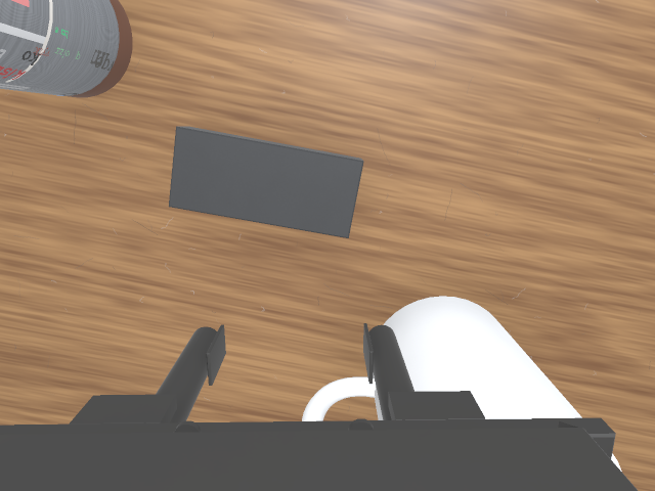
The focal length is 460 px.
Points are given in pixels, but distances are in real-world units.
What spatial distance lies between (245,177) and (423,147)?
0.303ft

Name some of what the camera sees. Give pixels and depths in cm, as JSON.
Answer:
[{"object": "block", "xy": [264, 181], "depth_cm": 21.8}]

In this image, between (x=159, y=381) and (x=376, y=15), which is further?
(x=159, y=381)

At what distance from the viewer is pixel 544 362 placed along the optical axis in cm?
26.6

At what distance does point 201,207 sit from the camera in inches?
8.69

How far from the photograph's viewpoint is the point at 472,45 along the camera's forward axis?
22.3 cm

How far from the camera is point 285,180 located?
21.7cm

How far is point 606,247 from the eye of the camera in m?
0.248

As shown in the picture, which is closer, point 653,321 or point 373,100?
point 373,100

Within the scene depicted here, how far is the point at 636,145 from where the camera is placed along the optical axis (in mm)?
235

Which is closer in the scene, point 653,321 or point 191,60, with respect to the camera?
point 191,60

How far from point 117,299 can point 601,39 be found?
11.25 inches

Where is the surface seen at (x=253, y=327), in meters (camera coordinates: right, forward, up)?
(-0.042, 0.260, -0.047)

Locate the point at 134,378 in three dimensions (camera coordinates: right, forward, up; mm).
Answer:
(-114, 269, -79)

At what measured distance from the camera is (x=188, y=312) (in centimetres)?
25.8

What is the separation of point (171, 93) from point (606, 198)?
23.3 centimetres

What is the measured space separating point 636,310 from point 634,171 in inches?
3.13

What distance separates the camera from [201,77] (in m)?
0.226
